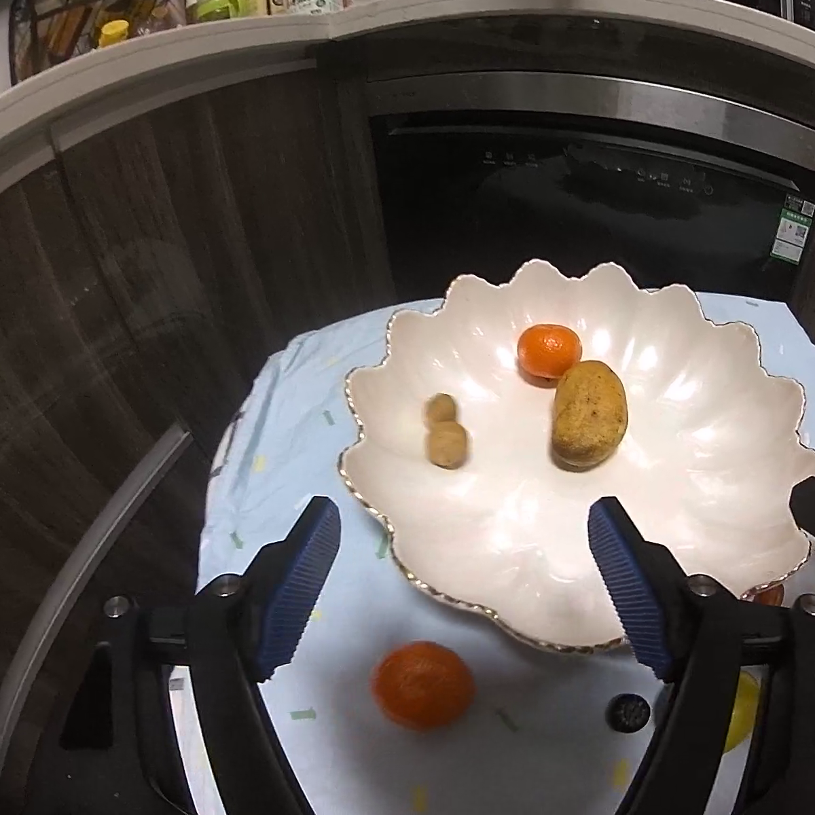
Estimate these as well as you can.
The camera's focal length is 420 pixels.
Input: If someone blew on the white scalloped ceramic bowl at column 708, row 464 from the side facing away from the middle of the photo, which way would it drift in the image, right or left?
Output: left
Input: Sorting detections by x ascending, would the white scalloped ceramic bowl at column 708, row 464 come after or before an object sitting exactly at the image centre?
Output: after
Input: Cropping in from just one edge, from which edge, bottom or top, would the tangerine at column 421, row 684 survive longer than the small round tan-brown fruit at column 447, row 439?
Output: top
